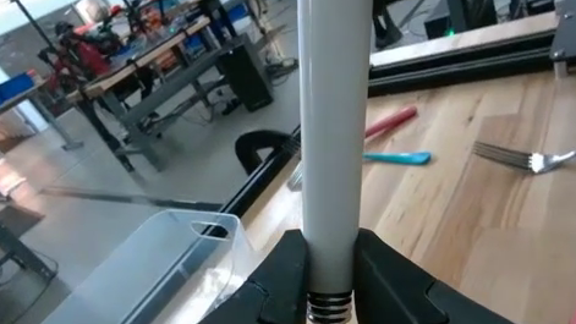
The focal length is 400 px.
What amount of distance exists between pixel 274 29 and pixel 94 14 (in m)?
2.309

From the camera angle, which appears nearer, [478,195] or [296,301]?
[296,301]

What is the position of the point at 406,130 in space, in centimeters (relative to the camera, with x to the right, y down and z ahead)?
(14.7, -3.9, 49.0)

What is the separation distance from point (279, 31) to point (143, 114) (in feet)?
9.224

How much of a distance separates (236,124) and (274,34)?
2416 millimetres

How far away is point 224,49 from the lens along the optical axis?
3.671 m

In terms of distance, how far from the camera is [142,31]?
393.3 cm

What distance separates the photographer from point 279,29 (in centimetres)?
571.0

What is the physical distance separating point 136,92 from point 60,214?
53.47 inches

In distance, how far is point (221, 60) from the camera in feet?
11.917

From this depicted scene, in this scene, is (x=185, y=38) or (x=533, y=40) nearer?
(x=533, y=40)

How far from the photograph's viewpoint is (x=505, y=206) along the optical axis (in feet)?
1.046

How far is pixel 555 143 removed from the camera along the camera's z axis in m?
0.353

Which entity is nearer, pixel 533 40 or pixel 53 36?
pixel 533 40

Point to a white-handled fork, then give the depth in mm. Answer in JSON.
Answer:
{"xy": [333, 117], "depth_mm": 85}

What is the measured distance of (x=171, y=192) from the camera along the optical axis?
3033 millimetres

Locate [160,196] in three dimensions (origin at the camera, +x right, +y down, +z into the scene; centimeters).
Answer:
(-98.1, 26.6, 306.4)

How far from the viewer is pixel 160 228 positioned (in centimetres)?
40.7
